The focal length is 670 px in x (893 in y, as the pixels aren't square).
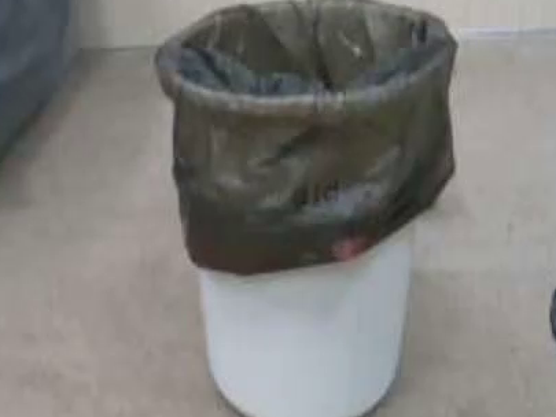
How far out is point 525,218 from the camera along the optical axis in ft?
2.992

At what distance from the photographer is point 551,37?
1.521 m

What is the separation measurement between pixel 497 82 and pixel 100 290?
0.824 meters

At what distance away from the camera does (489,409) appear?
634mm

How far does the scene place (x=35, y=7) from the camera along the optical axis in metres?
1.201

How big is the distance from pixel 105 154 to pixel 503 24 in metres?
0.940

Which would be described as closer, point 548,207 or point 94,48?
point 548,207

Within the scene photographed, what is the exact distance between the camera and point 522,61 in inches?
55.11

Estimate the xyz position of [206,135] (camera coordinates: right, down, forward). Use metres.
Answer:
(-0.057, -0.043, 0.535)

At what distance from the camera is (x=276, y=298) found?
570 millimetres

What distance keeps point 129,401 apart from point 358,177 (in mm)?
289

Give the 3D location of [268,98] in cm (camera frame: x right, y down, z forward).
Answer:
(-0.8, -6.0, 50.5)

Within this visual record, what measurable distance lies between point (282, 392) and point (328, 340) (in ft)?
0.189

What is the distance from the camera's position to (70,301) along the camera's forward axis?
79.9 cm

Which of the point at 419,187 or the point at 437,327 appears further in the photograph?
the point at 437,327

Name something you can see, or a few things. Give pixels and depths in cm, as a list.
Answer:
- bin (305, 210): 52.9 cm

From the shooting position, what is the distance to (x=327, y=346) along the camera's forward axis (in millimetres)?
584

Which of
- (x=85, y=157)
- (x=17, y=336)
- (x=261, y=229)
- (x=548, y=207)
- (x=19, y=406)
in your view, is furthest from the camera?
(x=85, y=157)
